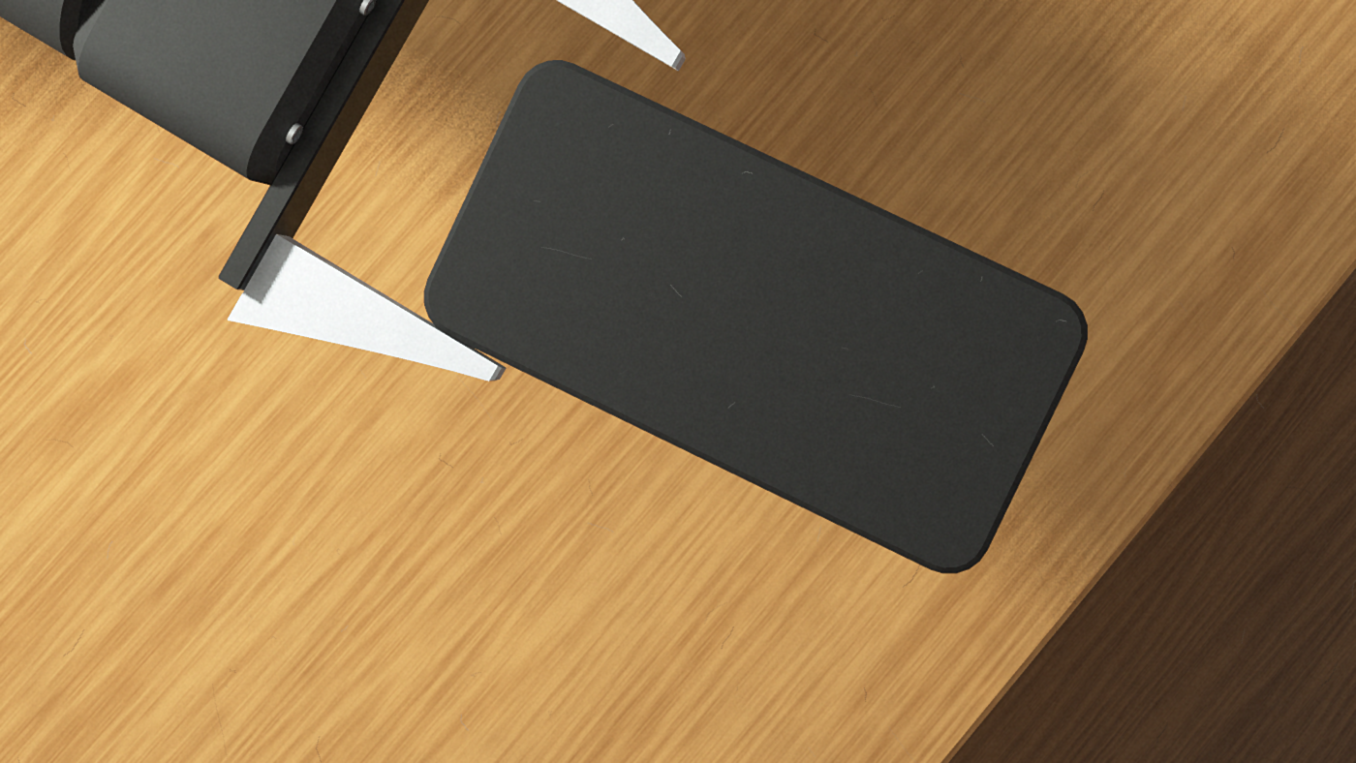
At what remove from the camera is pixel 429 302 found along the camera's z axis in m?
0.652

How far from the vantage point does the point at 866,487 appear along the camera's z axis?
2.095 ft

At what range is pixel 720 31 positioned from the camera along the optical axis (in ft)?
3.282

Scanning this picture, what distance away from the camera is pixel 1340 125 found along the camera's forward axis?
99.1cm

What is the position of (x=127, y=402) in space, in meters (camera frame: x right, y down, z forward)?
(-0.190, 0.007, 0.972)

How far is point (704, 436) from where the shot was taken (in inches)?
25.33

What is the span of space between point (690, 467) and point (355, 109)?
329mm

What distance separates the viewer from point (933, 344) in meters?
0.636

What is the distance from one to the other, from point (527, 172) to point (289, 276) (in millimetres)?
61

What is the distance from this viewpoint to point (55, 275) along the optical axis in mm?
982

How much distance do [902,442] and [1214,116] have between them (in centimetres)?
39.5

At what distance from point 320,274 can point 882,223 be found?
131 mm

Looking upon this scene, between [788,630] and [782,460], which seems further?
[788,630]

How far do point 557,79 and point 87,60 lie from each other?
108 millimetres

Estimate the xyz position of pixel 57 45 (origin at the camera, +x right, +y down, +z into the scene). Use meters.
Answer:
(-0.145, -0.078, 0.657)

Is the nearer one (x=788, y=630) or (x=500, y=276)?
(x=500, y=276)

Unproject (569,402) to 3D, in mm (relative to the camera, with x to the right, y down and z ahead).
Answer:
(-38, 7, 970)

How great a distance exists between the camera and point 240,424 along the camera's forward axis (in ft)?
3.181

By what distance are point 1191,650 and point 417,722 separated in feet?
3.006

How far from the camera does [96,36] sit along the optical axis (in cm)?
64.5
